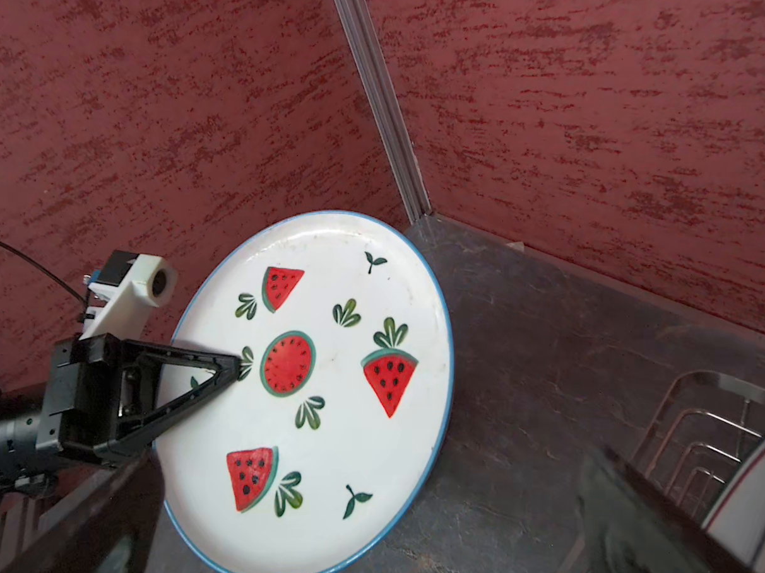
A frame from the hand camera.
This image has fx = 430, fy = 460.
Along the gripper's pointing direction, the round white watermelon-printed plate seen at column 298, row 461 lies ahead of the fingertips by 10.5 centimeters.
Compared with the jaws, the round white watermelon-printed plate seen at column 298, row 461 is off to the left.
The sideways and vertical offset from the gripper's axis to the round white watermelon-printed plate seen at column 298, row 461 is 3.7 centimeters to the left and 13.8 centimeters down.
